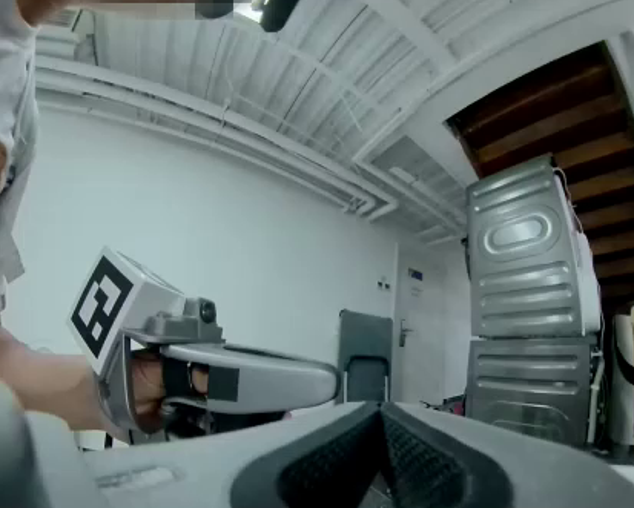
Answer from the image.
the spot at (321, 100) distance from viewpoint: 1.8 meters
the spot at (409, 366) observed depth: 2.4 meters
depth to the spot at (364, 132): 2.0 meters
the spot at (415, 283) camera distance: 2.9 meters
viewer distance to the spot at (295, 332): 2.0 meters
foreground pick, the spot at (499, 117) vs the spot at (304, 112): the spot at (499, 117)
